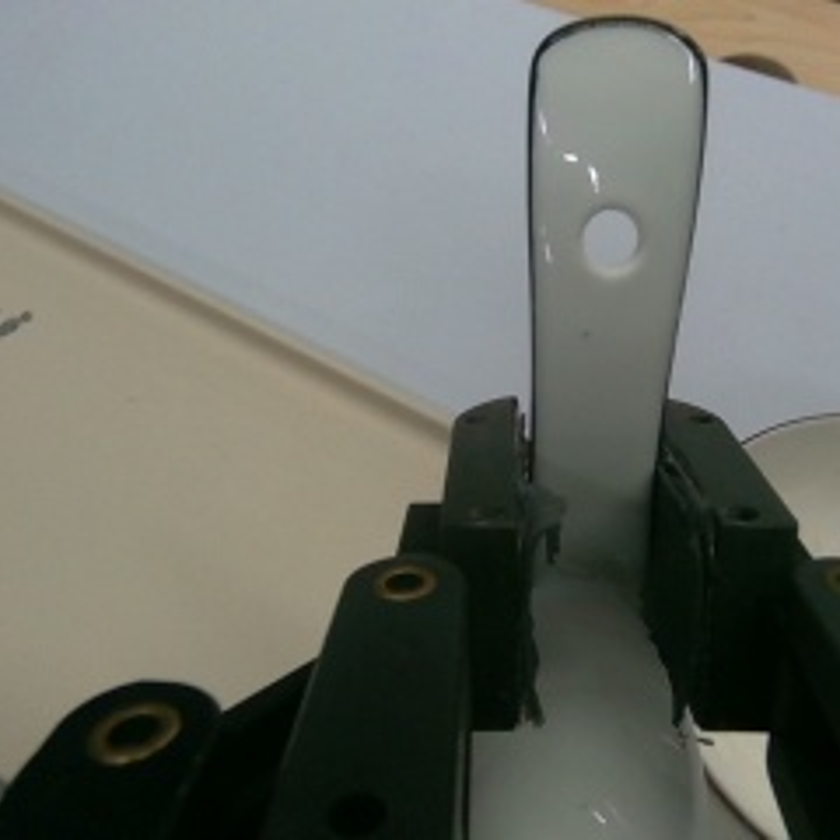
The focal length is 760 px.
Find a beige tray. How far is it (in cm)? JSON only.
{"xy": [92, 481], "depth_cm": 28.7}
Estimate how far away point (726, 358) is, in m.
0.30
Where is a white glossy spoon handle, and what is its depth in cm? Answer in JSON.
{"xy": [617, 68], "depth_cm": 7.9}
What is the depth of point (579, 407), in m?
0.09
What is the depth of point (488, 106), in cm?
37.1
